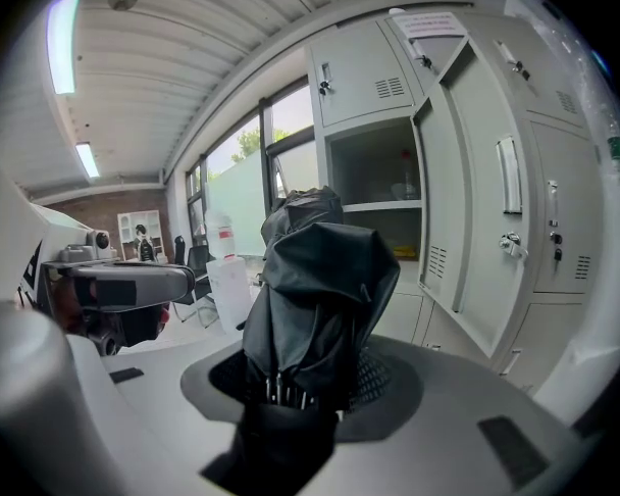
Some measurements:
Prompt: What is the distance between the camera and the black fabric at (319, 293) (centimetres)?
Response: approx. 7.0 cm

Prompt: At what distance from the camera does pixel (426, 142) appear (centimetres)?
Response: approx. 26.1 cm

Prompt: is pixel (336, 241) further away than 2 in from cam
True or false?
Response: true

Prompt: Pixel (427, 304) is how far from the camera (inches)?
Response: approx. 13.1 in

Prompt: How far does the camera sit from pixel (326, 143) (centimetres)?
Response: approx. 40.9 cm

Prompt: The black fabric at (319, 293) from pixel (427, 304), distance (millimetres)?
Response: approx. 418 mm

